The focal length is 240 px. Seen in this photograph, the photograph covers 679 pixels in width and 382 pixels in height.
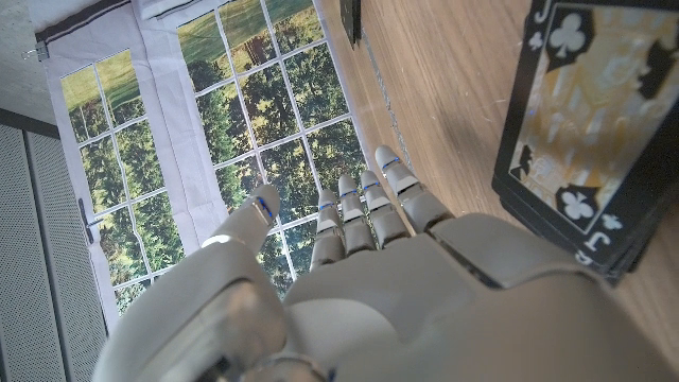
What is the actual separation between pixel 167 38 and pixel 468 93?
85.4 cm

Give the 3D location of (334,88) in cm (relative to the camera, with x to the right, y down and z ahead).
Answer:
(0.1, -26.4, 62.5)

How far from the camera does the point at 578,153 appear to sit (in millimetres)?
92

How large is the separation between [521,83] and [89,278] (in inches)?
67.80

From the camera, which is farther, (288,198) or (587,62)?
(288,198)

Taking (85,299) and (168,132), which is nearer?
(168,132)

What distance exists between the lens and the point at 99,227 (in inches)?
26.79

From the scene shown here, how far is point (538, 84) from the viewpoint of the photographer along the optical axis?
100 mm

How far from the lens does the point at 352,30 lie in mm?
358

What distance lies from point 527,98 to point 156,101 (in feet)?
2.798

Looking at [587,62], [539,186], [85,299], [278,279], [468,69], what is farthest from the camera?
[85,299]

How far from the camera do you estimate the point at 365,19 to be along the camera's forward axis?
0.321 meters

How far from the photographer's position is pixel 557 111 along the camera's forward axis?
0.095m

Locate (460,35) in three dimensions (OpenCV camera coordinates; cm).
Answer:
(8.1, -9.5, 15.0)

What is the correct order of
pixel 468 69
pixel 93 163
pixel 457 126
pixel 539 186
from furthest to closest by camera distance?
pixel 93 163, pixel 457 126, pixel 468 69, pixel 539 186

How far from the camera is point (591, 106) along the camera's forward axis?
0.273 ft

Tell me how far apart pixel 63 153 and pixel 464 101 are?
1.044 m

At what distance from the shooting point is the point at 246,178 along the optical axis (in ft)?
2.096

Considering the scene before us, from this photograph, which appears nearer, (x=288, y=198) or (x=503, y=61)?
(x=503, y=61)

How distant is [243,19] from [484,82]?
0.739m

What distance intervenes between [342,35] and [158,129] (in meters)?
0.564

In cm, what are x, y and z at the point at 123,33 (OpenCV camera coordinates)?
(-62.0, -44.3, 69.5)

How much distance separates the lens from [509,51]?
0.390ft
